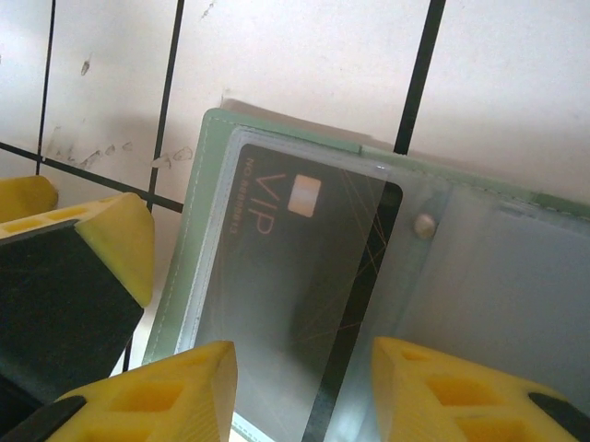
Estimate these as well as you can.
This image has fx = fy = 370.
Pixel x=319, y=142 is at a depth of 4 inches.
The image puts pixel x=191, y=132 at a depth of 6 inches.
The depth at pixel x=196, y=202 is 5 inches.
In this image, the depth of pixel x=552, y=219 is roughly 3 inches.
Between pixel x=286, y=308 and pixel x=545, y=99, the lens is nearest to pixel x=545, y=99.
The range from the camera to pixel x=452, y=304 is 4 inches.
